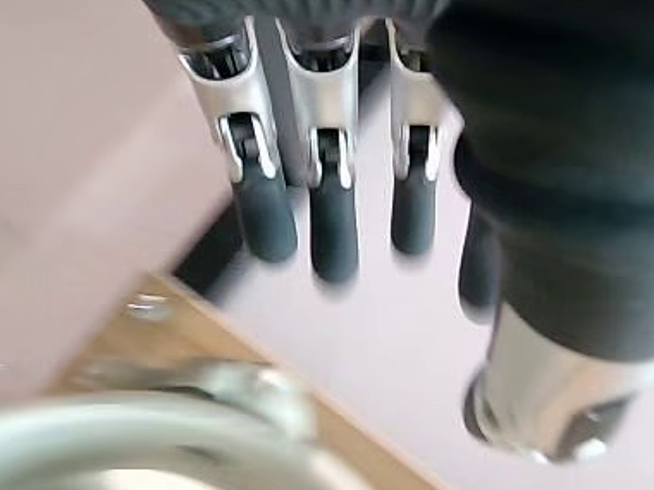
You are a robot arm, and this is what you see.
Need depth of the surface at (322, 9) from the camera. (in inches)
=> Close to 3 in.
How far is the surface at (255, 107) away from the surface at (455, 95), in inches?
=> It comes to 3 in.
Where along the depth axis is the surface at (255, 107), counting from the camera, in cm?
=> About 13 cm from the camera.
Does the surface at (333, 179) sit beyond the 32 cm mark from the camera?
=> no
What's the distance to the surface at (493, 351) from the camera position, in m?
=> Roughly 0.08 m.
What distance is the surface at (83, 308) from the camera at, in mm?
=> I'd say 185 mm.
